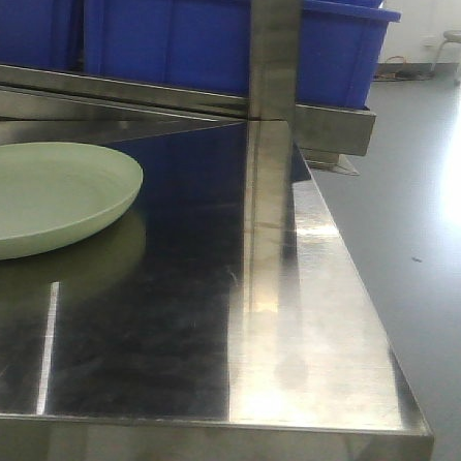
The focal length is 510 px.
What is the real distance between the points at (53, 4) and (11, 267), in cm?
60.0
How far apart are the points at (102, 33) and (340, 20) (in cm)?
36.1
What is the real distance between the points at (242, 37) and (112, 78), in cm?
21.1
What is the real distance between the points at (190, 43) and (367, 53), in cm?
27.1
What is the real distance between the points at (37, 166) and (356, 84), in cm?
51.7
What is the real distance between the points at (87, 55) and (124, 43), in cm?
6.5
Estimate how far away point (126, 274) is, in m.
0.417
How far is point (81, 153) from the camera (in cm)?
53.4
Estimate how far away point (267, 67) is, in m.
0.707
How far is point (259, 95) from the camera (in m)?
0.725
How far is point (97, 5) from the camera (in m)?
0.766
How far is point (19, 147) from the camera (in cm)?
53.8
